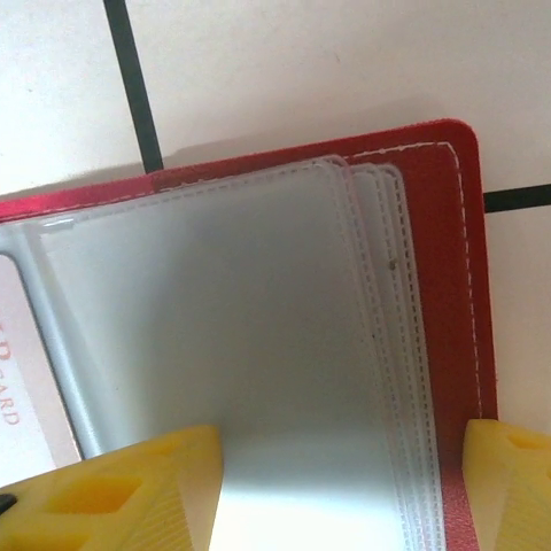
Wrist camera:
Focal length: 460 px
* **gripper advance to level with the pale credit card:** 0.007 m
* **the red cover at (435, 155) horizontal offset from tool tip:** Right: 0.016 m
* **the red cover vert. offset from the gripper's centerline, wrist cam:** Up: 0.056 m
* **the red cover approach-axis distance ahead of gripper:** 0.014 m
